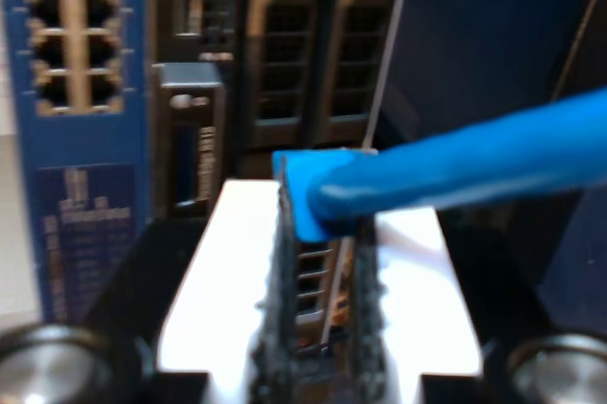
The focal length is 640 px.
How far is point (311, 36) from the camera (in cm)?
22.2
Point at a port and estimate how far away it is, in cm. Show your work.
Position in the image: (49, 51)
Endpoints: (49, 37), (49, 68)
Size in pixels = 68 - 37 = 31 px
Physical size ≈ 1.0 cm
Distance = focal length * physical size / size in pixels = 640 * 1.0 / 31 = 20.6 cm
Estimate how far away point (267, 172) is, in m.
0.244
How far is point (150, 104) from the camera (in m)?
0.214
